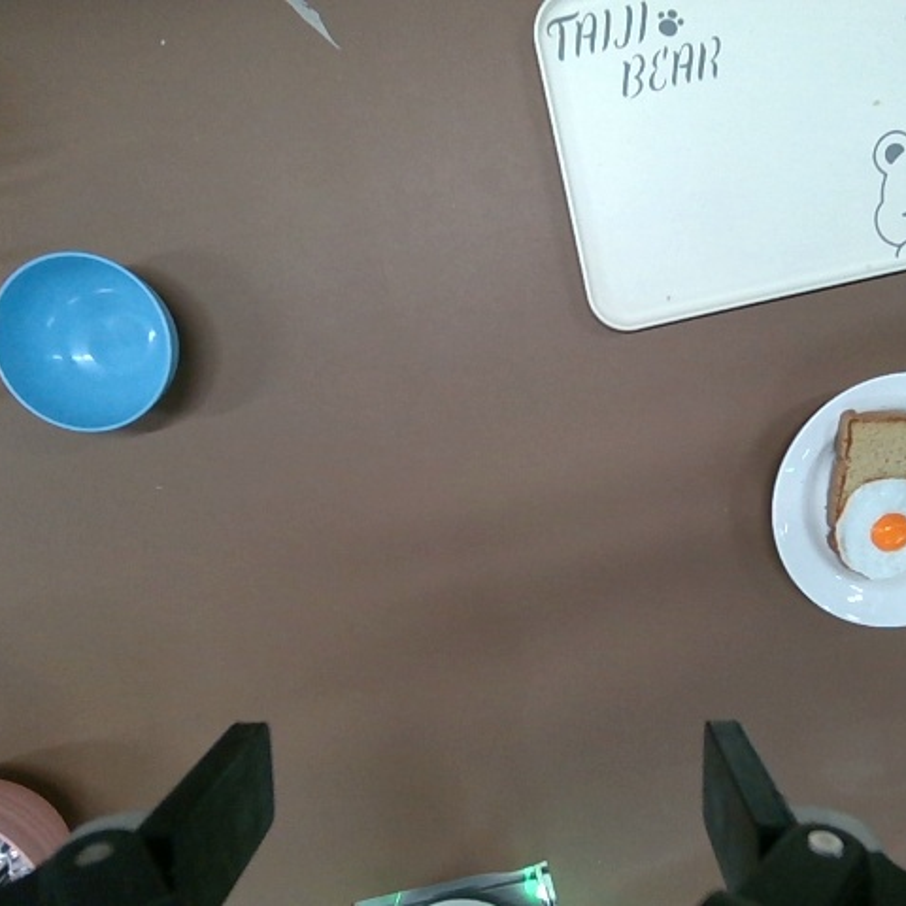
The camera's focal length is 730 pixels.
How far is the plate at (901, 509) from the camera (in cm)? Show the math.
Actual size ≈ 22.1 cm
Opposite edges: (901, 374), (901, 625)
Size in the image = 625 - 374 = 251 px
Distance = focal length × actual size / size in the image = 730 × 22.1 / 251 = 64.3 cm
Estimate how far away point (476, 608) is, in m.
0.652
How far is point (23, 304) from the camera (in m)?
0.556
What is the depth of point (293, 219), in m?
0.586
